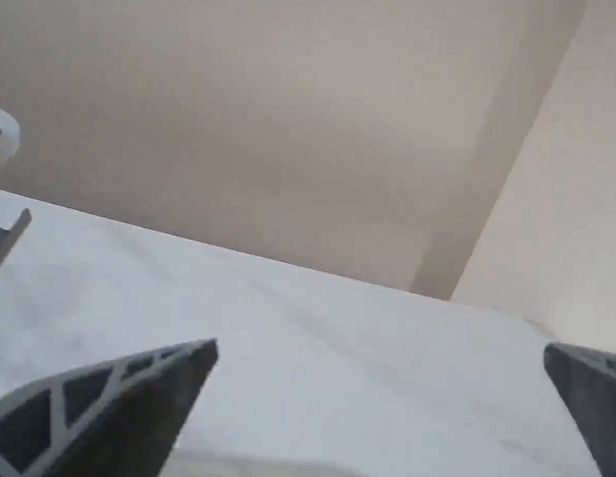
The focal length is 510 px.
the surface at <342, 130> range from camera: 98.9 cm.
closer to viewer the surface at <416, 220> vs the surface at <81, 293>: The surface at <81, 293>.
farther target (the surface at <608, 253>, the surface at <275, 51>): The surface at <275, 51>.
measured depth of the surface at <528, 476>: 51.0 cm.
